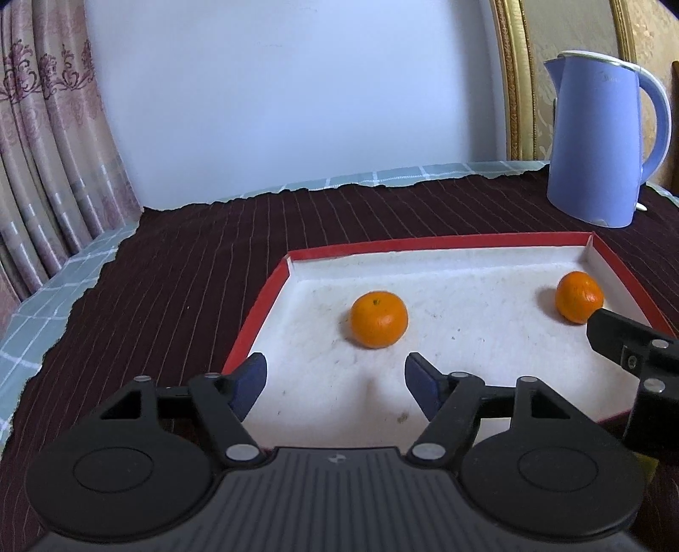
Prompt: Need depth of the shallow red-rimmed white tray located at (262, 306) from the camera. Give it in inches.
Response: 10.0 in

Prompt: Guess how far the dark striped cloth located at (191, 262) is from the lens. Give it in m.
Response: 0.410 m

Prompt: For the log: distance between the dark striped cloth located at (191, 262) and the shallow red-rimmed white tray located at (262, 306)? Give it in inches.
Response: 8.5 in

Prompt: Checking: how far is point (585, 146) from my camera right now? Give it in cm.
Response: 28.5 cm

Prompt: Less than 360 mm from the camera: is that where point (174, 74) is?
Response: no

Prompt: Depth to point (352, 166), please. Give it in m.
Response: 0.833 m

